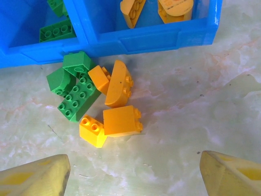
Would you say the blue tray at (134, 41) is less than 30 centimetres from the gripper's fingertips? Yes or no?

yes

